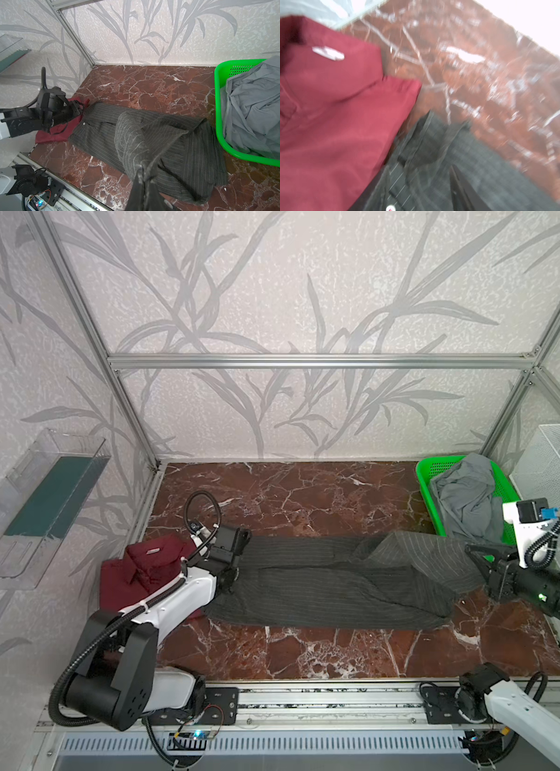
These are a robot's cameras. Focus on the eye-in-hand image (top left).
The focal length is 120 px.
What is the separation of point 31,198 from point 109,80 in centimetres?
65.5

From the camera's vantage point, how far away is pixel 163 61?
2.515ft

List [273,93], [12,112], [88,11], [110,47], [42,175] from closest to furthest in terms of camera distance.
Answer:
[12,112]
[273,93]
[42,175]
[88,11]
[110,47]

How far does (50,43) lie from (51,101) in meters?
0.56

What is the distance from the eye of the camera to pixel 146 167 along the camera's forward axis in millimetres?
92

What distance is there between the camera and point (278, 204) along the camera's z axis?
30.9cm

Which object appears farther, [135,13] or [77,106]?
[135,13]

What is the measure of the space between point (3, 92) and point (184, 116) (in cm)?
89.1

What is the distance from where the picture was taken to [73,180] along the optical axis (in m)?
0.51

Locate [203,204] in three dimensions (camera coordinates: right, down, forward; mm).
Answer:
(191, 277, 348)

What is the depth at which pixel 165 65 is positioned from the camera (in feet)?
2.43

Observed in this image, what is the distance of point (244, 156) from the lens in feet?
1.01

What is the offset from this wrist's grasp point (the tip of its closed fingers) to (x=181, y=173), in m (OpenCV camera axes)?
(0.145, 0.169, 0.312)

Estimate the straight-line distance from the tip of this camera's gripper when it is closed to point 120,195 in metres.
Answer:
0.43

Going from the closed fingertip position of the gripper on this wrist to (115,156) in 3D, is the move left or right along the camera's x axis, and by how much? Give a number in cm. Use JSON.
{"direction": "left", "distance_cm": 10.4}

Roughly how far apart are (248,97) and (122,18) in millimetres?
689

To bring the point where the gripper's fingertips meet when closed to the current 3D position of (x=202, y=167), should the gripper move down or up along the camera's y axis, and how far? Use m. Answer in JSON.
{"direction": "down", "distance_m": 0.143}

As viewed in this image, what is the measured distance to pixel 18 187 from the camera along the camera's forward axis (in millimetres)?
417

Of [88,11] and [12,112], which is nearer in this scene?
[12,112]

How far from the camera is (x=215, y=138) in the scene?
16.36 inches

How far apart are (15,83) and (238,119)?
1.04m

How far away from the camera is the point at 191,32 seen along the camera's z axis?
578mm

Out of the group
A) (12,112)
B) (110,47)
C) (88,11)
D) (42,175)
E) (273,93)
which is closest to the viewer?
(12,112)

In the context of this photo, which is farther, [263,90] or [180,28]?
[180,28]

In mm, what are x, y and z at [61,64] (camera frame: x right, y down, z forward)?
(-536, -265, 833)

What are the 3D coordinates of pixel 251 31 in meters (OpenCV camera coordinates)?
(0.473, -0.291, 0.489)

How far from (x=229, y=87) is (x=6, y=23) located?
1.06 meters
